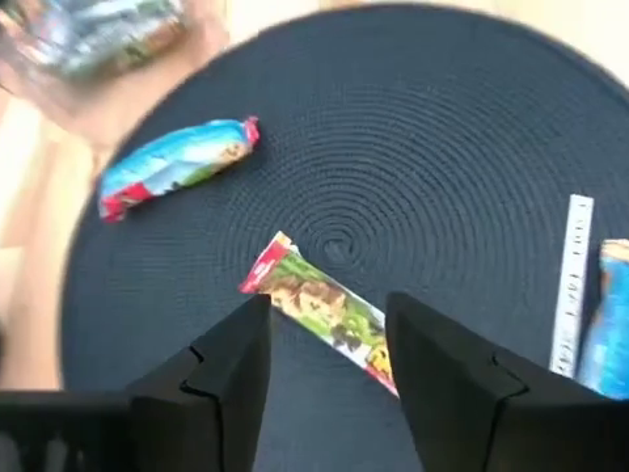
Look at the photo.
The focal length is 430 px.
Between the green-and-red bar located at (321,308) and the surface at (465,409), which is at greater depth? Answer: The green-and-red bar located at (321,308).
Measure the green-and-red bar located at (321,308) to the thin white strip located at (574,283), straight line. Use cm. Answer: 13.1 cm.
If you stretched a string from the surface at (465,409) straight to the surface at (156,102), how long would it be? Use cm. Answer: 32.4 cm.
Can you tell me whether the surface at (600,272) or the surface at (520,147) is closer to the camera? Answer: The surface at (600,272).
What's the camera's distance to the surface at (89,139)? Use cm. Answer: 32.5 cm.
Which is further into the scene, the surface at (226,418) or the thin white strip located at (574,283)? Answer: The thin white strip located at (574,283).
